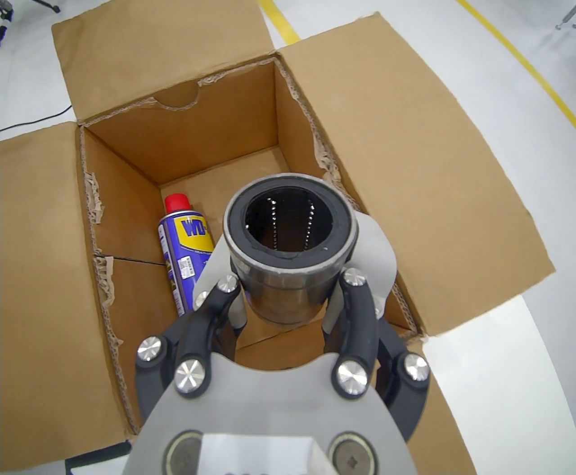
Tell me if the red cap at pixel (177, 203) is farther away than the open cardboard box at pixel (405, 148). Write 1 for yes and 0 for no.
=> 1
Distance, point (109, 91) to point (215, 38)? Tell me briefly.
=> Around 12.9 centimetres, point to point.
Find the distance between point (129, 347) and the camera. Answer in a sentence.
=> It's roughly 18.2 centimetres from the lens.
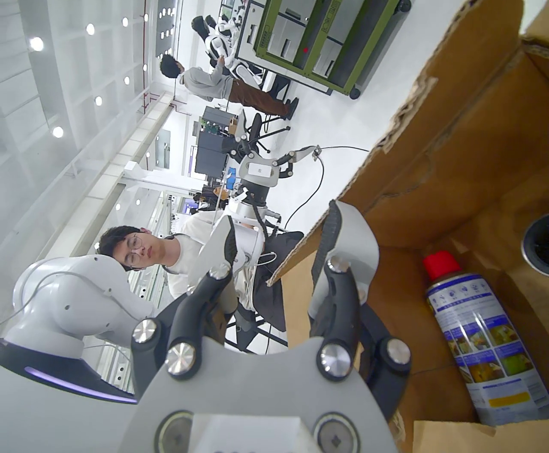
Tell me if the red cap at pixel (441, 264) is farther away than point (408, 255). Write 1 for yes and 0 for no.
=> 0
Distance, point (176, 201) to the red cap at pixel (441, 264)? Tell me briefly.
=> Around 556.3 centimetres, point to point.
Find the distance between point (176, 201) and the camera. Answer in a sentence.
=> It's roughly 520.5 centimetres from the lens.
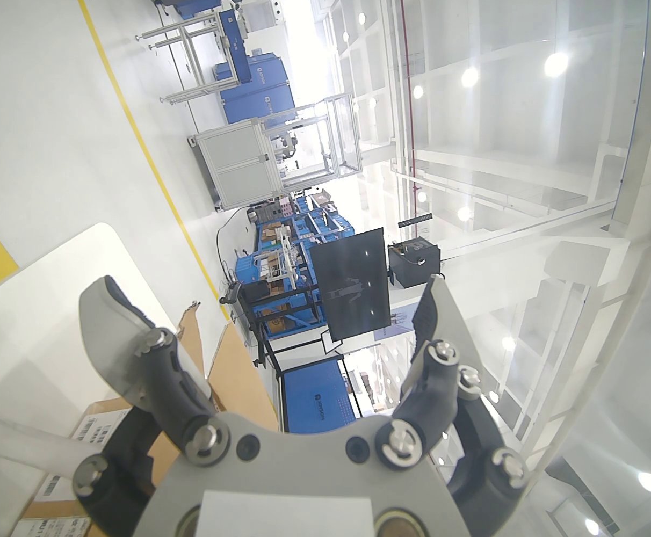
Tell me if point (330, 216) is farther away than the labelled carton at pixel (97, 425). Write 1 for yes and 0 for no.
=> 1
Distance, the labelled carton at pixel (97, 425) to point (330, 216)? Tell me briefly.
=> Around 579.7 centimetres, point to point.
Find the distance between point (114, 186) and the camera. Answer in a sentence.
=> It's roughly 132.1 centimetres from the lens.
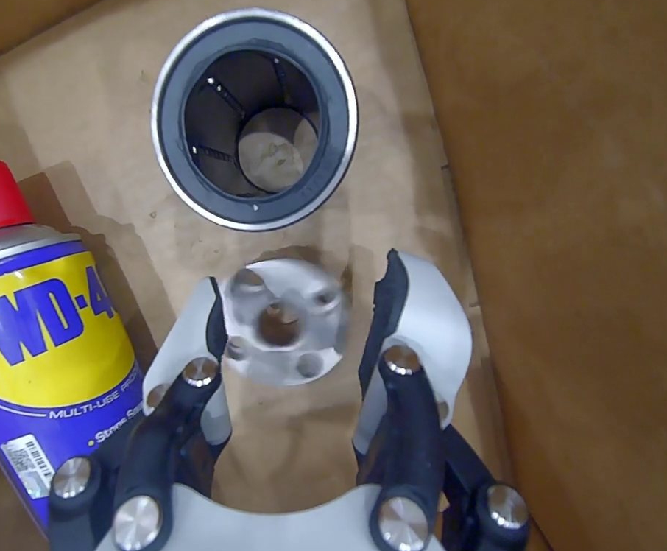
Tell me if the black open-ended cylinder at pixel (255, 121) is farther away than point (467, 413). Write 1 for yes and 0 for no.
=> 0
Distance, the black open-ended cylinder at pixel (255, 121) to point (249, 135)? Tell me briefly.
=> Around 0.6 centimetres, point to point.
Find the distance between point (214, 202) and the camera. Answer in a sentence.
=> It's roughly 8.7 centimetres from the lens.
